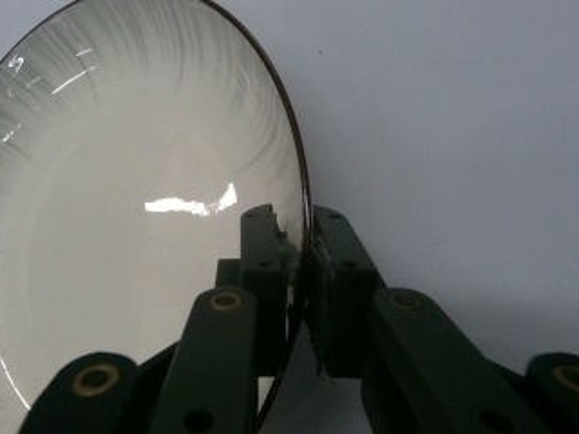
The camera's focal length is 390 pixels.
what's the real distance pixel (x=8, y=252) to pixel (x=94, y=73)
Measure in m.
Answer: 0.090 m
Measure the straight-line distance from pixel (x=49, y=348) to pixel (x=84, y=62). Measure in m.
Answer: 0.121 m
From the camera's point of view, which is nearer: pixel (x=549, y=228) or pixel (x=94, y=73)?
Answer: pixel (x=549, y=228)
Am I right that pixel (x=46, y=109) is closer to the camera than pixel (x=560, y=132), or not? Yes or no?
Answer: no
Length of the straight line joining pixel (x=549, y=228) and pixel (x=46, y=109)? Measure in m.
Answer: 0.189 m
